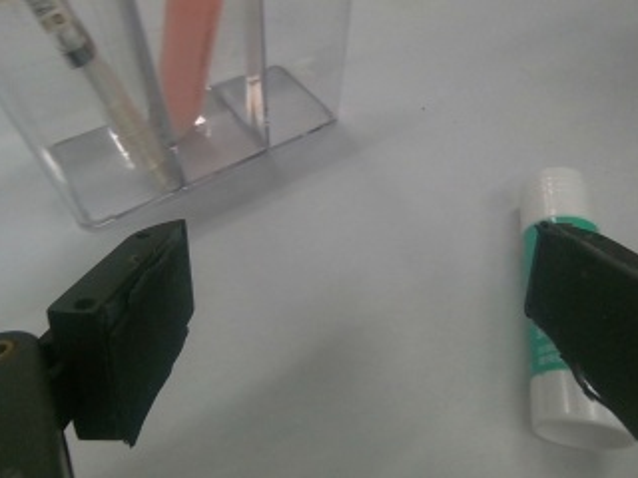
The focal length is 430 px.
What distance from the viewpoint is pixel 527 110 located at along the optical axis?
22.8cm

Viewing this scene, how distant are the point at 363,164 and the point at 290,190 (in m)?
0.037

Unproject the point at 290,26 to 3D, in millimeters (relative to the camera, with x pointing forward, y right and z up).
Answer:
(157, -11, 78)

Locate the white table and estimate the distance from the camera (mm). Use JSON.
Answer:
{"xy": [391, 200], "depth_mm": 185}

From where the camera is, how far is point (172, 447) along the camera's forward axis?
0.410 feet

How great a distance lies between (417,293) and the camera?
0.523ft

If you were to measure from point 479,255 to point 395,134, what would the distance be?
0.245 feet

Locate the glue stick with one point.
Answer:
(549,353)

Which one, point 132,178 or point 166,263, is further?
point 132,178

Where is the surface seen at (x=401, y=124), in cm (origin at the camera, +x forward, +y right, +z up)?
(21.6, 4.1, 5.7)

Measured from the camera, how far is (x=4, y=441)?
0.156 ft

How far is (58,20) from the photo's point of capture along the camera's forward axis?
0.112m

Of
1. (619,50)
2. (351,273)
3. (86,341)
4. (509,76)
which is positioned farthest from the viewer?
(619,50)

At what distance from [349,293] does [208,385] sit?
0.058 meters

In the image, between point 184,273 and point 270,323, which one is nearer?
point 184,273

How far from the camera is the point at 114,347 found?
0.066 meters

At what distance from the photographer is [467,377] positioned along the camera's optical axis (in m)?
0.142

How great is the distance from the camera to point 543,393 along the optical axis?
0.127 metres

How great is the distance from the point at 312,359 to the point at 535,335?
72 millimetres
